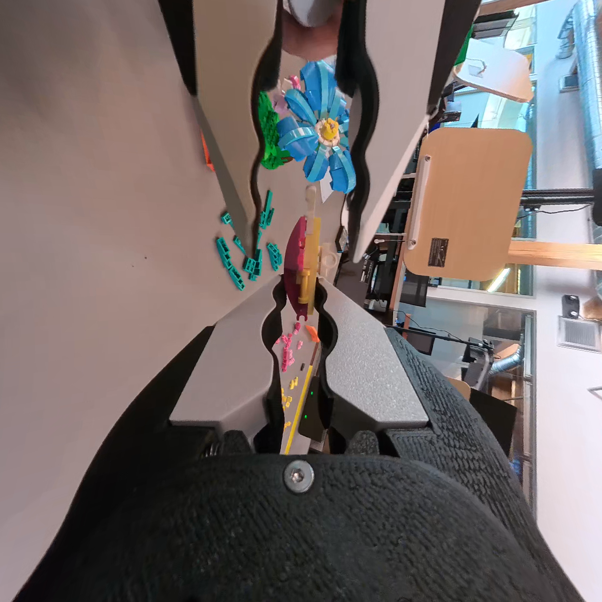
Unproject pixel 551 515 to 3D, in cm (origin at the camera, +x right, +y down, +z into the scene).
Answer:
(265.0, 226.8, 267.0)

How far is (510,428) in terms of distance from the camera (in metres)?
1.246

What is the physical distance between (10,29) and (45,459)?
223mm

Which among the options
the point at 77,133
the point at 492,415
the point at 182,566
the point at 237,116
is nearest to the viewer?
the point at 182,566

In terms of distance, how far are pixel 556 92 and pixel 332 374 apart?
7468 mm

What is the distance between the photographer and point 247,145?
0.093 m

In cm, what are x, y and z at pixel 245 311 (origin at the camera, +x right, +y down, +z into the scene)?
(-2.3, 0.4, 10.4)

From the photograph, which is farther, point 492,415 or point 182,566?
point 492,415

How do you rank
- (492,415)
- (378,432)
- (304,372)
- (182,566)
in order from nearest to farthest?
(182,566), (378,432), (304,372), (492,415)

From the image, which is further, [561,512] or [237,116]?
[561,512]

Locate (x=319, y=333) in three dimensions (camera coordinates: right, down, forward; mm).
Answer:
(8, 14, 112)

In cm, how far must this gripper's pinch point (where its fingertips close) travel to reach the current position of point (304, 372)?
42.4

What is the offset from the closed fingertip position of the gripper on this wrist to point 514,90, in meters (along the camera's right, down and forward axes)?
(0.615, -0.595, 0.576)

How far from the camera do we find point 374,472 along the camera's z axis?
0.166 ft

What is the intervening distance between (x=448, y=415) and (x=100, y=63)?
0.242 meters

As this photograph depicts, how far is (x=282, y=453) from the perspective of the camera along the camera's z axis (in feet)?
1.639

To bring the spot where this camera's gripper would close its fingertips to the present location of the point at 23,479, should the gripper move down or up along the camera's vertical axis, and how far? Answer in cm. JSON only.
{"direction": "down", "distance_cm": 11.5}

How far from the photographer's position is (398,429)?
0.205ft

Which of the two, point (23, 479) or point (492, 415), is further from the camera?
point (492, 415)

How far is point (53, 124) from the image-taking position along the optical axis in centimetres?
13.3

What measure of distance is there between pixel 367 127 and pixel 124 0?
184 millimetres

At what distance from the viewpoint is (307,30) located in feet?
0.386

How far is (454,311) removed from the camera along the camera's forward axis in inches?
149.72

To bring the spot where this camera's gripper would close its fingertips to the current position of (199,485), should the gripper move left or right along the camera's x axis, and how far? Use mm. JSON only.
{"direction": "left", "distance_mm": 19}

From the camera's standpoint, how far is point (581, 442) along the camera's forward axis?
279.4 centimetres

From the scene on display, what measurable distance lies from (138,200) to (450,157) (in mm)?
671
